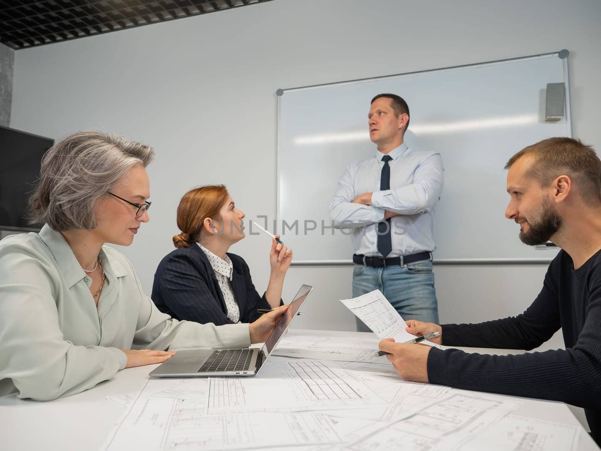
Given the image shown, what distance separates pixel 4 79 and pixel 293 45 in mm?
2681

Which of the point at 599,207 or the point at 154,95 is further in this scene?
the point at 154,95

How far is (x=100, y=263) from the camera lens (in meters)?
1.26

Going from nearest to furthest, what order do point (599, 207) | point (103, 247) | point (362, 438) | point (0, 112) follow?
point (362, 438) < point (599, 207) < point (103, 247) < point (0, 112)

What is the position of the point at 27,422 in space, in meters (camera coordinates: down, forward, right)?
(0.32, 0.74, -0.45)

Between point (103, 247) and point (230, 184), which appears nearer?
point (103, 247)

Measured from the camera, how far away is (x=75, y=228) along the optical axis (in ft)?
3.78

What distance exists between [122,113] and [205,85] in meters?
0.80

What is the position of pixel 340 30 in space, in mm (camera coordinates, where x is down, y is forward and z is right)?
(-1356, 3076, 276)

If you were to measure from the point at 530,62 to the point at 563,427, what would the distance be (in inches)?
98.7

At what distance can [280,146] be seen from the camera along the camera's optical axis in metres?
3.19

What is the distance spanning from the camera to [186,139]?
3497mm

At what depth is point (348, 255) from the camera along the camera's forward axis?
9.63 ft

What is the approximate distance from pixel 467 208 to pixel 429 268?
21.4 inches

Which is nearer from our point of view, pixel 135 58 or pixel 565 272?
pixel 565 272

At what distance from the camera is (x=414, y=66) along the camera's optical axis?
289 centimetres

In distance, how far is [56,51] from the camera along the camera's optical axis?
3966 millimetres

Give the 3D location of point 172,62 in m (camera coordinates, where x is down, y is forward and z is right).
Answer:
(-1.31, 3.57, -1.03)

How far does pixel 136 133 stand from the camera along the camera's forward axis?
3660mm

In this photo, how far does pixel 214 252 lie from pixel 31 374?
120cm

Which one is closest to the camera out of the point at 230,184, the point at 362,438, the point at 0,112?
the point at 362,438

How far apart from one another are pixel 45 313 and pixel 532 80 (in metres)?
2.75

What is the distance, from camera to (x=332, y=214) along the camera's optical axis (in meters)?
2.55
